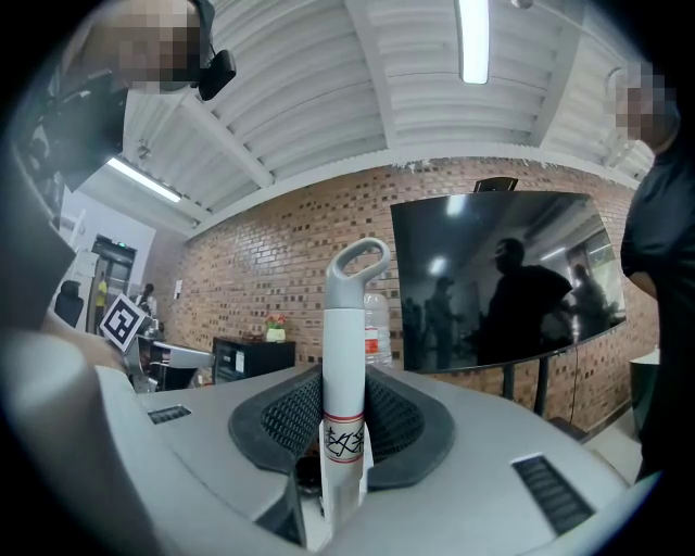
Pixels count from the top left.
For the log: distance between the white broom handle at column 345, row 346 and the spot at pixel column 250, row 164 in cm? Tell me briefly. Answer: Somewhere around 231.0 cm.
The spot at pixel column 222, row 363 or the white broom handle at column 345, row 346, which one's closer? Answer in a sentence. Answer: The white broom handle at column 345, row 346 is closest.
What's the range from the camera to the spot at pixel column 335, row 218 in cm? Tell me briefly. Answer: Somewhere near 132.3 cm.
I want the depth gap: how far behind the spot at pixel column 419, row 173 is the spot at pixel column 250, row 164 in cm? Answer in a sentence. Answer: The spot at pixel column 250, row 164 is 35.0 cm farther back.
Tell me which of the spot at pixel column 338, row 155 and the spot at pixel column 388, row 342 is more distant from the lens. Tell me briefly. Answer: Looks like the spot at pixel column 338, row 155.
